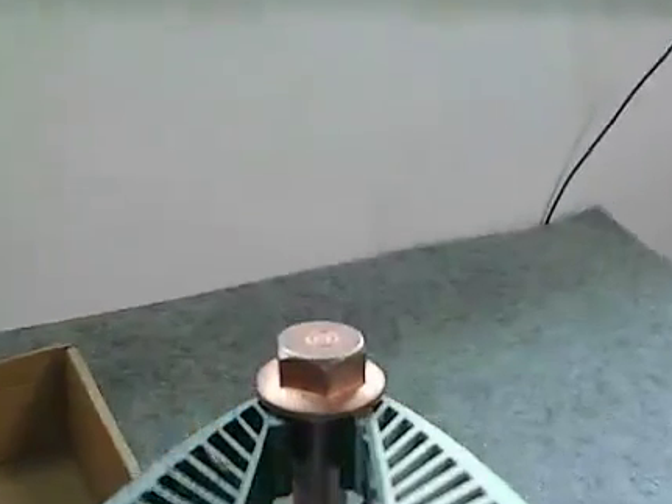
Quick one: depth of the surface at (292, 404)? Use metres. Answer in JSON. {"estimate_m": 0.107}
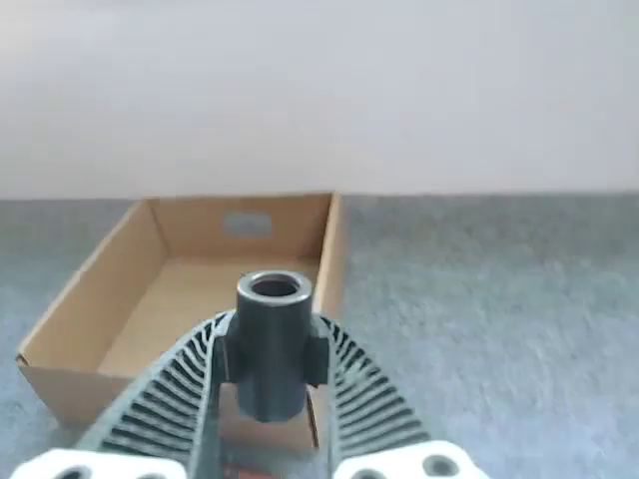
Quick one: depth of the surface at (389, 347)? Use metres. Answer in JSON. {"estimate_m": 0.341}
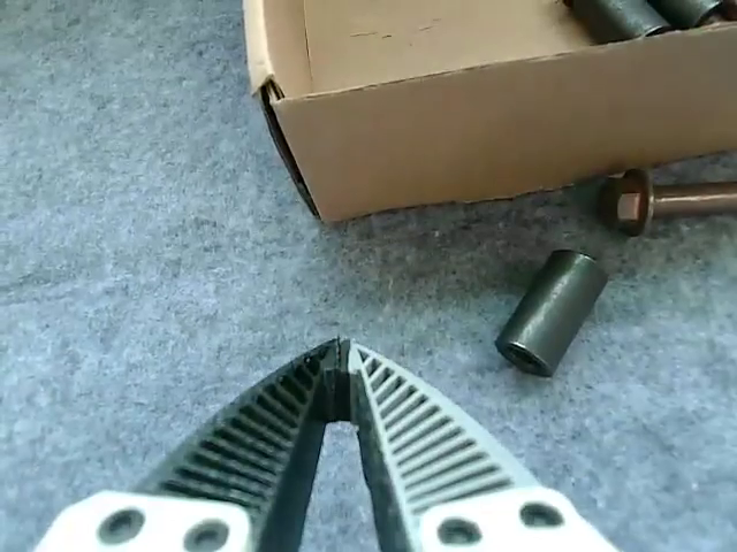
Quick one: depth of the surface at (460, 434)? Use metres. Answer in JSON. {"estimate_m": 0.091}
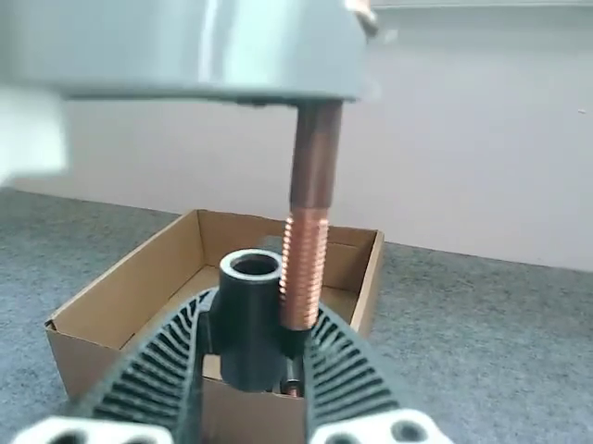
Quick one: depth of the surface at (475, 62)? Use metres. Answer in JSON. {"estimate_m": 0.359}
